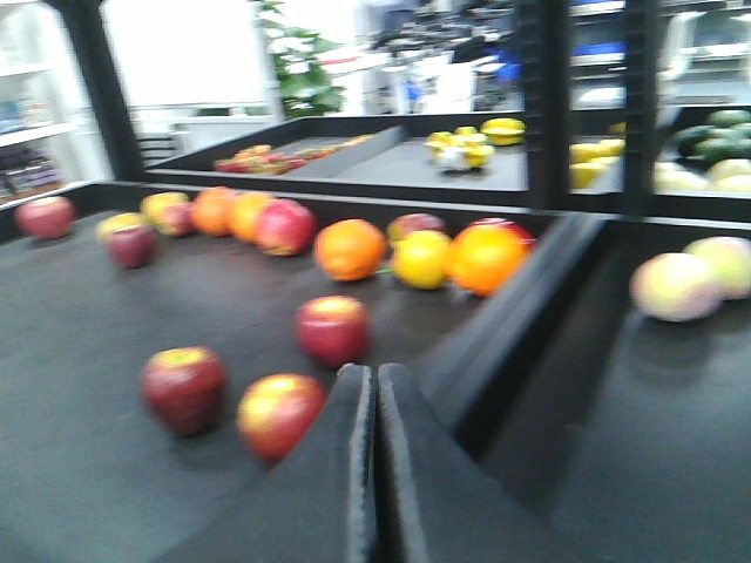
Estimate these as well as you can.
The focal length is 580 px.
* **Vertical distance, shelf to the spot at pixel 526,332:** 6.0 cm
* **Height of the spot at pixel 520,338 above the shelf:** 6.3 cm
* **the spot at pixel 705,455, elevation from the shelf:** 0.0 cm
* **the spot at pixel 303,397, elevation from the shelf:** 7.7 cm
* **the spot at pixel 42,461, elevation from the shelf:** 0.0 cm
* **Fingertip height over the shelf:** 28.2 cm
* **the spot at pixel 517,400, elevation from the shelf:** 1.7 cm
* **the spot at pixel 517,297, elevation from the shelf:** 6.5 cm
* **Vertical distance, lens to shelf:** 35.6 cm
